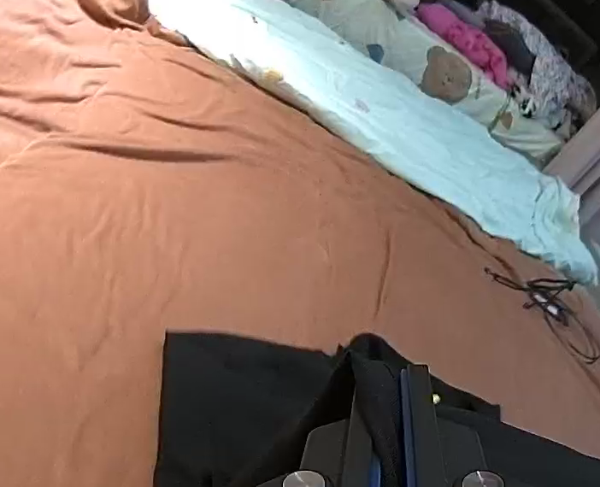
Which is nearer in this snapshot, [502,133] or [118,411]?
[118,411]

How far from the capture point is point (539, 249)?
129.8cm

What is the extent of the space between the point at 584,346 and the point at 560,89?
4.156 feet

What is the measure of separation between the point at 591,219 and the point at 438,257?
1.409m

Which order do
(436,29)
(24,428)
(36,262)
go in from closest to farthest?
1. (24,428)
2. (36,262)
3. (436,29)

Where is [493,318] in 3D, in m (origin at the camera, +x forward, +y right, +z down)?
(0.933, 0.360, 0.142)

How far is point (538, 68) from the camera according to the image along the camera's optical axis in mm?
1847

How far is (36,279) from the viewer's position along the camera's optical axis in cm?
46.5

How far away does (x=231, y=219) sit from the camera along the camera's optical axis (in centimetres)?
72.4

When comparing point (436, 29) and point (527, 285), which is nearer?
point (527, 285)

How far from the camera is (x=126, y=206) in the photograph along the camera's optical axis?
0.619m

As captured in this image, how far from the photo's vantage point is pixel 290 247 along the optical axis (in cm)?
75.4

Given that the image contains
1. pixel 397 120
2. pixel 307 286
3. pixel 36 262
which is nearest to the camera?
pixel 36 262

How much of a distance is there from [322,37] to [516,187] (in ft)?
2.325

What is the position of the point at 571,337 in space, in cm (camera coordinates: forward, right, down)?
(105.2, 60.1, 21.6)

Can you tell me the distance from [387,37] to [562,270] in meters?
0.949

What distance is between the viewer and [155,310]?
530 mm

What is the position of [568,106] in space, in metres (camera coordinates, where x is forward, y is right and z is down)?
(1.918, 1.095, -0.576)

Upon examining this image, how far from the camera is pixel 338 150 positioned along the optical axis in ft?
3.507

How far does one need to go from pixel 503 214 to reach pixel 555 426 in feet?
2.094

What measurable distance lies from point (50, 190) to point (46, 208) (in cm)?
3.0

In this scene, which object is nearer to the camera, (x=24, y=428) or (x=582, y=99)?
(x=24, y=428)

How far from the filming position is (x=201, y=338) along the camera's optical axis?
513mm
